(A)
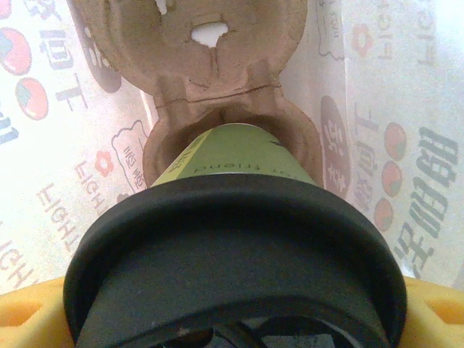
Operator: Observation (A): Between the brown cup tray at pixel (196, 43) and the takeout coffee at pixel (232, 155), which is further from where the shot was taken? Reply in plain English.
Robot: That's the brown cup tray.
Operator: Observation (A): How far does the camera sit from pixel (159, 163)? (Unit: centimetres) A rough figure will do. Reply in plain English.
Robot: About 18cm.
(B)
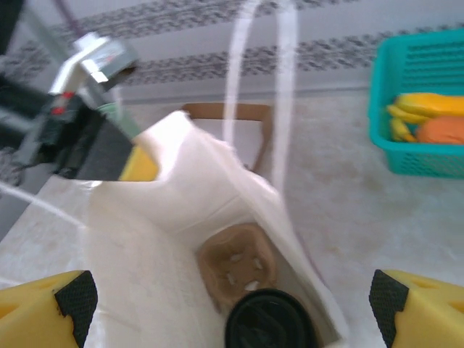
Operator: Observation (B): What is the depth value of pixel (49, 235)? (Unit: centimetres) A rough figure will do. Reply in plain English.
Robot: Looks like 62cm.
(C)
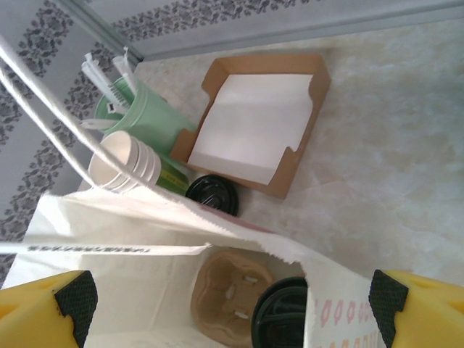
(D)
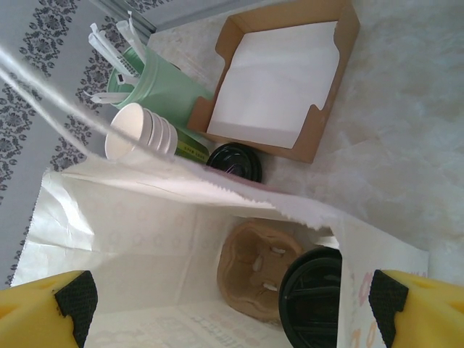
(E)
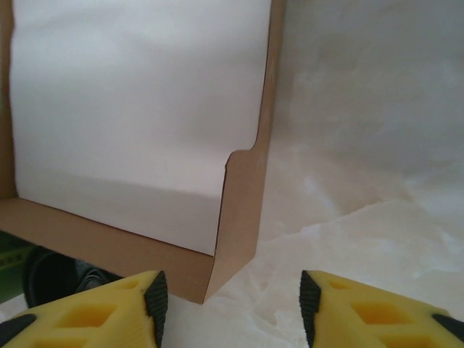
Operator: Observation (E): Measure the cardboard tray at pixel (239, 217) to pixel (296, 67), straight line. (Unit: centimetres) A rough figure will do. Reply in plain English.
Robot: Around 8cm.
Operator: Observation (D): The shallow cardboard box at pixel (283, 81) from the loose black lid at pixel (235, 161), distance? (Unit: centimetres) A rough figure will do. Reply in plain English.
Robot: 14cm
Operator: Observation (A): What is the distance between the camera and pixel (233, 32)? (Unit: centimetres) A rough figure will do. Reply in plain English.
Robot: Estimated at 16cm.
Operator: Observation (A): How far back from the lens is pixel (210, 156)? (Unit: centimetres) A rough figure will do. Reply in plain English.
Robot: Around 9cm.
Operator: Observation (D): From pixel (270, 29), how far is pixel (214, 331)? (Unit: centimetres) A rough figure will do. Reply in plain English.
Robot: Looks like 45cm.
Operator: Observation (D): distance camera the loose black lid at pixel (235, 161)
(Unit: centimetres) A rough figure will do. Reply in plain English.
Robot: It's 42cm away.
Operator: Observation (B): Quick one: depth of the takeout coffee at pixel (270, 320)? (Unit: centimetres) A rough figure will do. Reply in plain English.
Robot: Roughly 28cm from the viewpoint.
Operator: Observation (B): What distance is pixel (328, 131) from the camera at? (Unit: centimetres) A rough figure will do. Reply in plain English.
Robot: It's roughly 55cm from the lens.
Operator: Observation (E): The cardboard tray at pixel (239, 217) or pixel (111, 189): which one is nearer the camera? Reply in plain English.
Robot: Closer: the cardboard tray at pixel (239, 217)
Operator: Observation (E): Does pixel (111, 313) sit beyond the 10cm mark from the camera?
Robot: No.
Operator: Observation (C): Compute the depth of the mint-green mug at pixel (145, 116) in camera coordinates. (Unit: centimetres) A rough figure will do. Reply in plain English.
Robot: I'd say 45cm.
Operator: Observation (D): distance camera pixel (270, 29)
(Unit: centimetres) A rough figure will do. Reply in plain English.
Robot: 47cm or so.
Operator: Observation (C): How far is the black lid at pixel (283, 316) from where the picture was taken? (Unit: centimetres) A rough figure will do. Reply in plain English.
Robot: I'd estimate 23cm.
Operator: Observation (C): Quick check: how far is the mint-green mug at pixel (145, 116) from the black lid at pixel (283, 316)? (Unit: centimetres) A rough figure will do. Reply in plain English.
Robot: About 35cm.
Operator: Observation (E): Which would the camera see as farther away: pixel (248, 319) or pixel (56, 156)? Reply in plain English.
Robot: Pixel (56, 156).
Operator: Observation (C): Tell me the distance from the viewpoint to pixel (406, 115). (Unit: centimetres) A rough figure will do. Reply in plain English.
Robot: Maybe 36cm.
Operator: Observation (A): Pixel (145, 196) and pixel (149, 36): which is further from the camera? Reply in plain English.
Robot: Farther: pixel (149, 36)
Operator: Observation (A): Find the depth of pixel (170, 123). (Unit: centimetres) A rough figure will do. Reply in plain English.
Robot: About 16cm from the camera.
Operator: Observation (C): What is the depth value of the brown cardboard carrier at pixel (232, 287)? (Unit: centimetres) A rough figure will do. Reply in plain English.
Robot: Close to 40cm.
